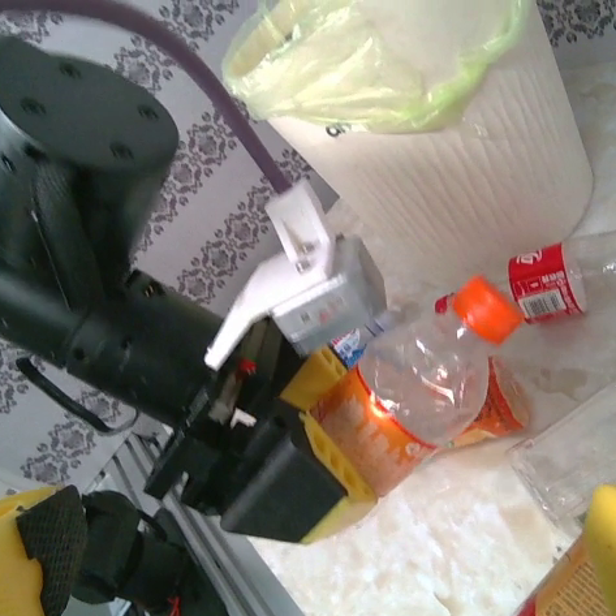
Input: Which way would a fan aimed from the red label @ (542,289) at the orange-red label @ (379,448) push the air, left or right as seen by the camera?
Output: left
Input: If the red label @ (542,289) and the orange-red label @ (379,448) were accidentally swapped, on which side of the red label @ (542,289) would the orange-red label @ (379,448) then be, left or right?
Output: right
Input: If both were the same real size, which would look smaller in the photo: the red label @ (542,289) or the orange-red label @ (379,448)?
Output: the red label
Input: Considering only the red label @ (542,289) and the orange-red label @ (379,448), is the orange-red label @ (379,448) in the background or the foreground?
Output: the foreground
